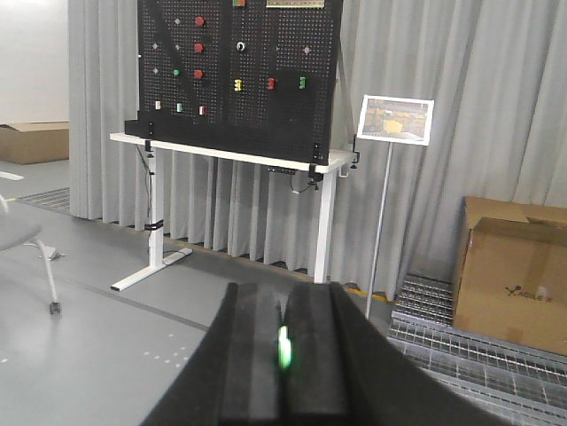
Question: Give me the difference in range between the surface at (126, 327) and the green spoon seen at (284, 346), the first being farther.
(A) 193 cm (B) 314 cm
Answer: (A)

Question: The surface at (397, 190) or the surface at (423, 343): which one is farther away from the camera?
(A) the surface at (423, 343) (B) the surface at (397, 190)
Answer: (B)

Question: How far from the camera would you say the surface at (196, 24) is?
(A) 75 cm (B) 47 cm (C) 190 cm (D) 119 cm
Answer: (C)

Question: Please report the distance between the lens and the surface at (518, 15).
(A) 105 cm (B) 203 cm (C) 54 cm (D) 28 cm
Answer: (B)

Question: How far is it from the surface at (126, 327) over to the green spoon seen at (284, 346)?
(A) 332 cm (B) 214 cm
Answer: (B)

